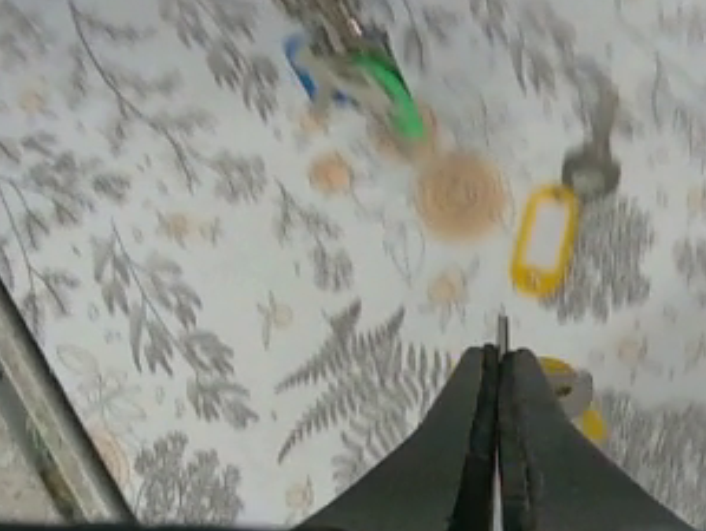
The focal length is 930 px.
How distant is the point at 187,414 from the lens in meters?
0.389

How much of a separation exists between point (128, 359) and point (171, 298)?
0.099 feet

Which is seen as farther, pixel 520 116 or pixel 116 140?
pixel 116 140

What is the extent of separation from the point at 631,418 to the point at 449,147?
139 millimetres

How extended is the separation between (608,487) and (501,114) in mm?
330

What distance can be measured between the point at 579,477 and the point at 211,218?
1.105 feet

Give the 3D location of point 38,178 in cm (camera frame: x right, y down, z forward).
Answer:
(-13.6, -3.9, 43.4)

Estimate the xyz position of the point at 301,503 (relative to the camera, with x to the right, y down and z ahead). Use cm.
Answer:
(-1.9, 9.3, 37.0)

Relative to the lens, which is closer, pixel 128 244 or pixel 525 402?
pixel 525 402

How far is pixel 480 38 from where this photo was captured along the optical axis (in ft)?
1.358

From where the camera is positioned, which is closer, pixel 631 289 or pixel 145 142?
pixel 631 289

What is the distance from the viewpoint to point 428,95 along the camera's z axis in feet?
1.348

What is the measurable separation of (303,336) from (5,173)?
0.516ft

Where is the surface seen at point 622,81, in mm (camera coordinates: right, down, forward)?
(119, -82, 395)

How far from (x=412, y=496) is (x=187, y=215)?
0.339 metres

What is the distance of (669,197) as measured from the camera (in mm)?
376

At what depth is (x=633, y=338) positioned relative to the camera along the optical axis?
14.27 inches

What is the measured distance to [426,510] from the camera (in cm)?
8.3

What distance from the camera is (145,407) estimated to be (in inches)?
15.51

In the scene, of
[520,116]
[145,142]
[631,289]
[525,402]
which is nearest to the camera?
[525,402]

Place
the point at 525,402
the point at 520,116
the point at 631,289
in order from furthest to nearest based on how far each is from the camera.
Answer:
the point at 520,116, the point at 631,289, the point at 525,402

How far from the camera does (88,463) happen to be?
39.2cm

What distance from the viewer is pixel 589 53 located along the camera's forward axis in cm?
40.2
